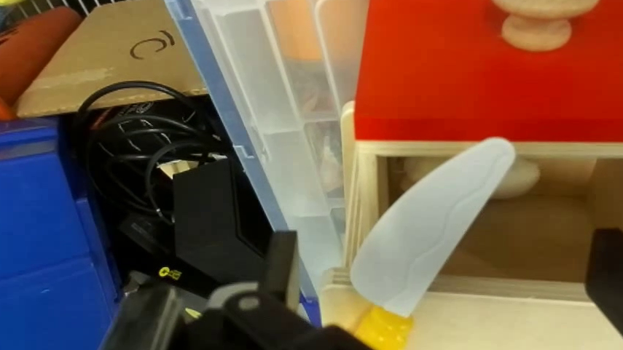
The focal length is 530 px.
Question: Estimate the camera's range to point x=202, y=233. Reply in plain English.
Answer: 46.5 cm or so.

Question: Estimate the camera's range to the red-fronted drawer seen at x=527, y=92. Reply in plain English.
Answer: 15.2 cm or so.

Question: Estimate the camera's range to point x=178, y=337. Reply in plain English.
Answer: 10.9 cm or so.

Question: Estimate the camera's range to the white blade seen at x=428, y=230. Reply in plain English.
Answer: 15.5 cm or so.

Question: Estimate the camera's range to point x=581, y=139. Reply in plain English.
Answer: 14.3 cm or so.

Question: Estimate the camera's range to point x=127, y=4. Reply in plain English.
Answer: 64.5 cm or so.

Question: Q: distance between the white blade seen at x=428, y=230 and the red-fronted drawer seen at x=527, y=92? Reply in plain English.
Answer: My estimate is 4.9 cm.

Question: Find the depth of point x=148, y=44. Reply in plain English.
Answer: 55.1 cm from the camera.

